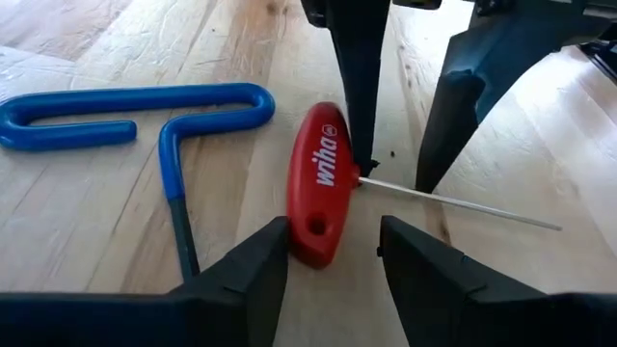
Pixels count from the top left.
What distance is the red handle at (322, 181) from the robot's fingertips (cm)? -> 1.9 centimetres
